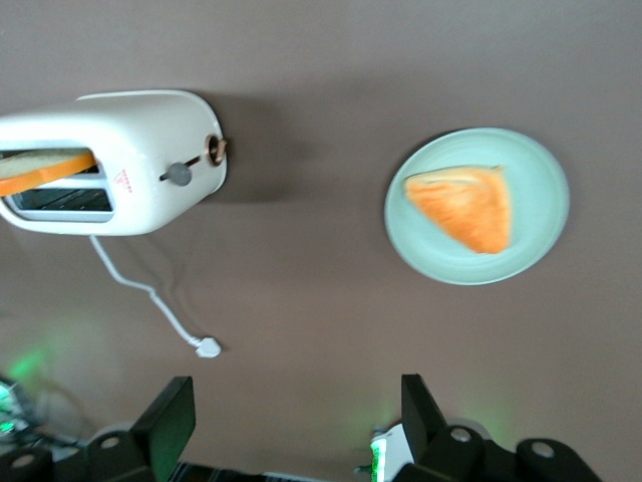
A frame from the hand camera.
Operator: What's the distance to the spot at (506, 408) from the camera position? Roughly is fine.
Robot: 609 mm
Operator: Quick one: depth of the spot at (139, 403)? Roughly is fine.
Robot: 829 mm
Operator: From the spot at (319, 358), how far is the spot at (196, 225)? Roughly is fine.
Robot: 296 mm
